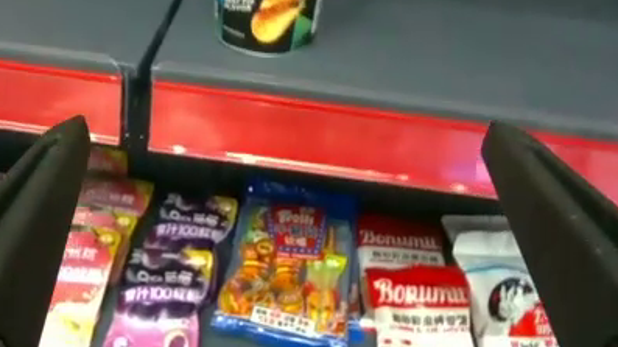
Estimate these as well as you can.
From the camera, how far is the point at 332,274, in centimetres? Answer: 65.3 centimetres.
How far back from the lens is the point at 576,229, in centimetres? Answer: 9.9 centimetres.
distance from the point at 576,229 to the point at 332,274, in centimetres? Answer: 56.6 centimetres.
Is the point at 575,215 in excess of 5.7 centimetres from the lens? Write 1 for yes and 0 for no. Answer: 1
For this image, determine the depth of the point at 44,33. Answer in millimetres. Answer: 285 millimetres.
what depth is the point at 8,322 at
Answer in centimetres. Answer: 7.7 centimetres.
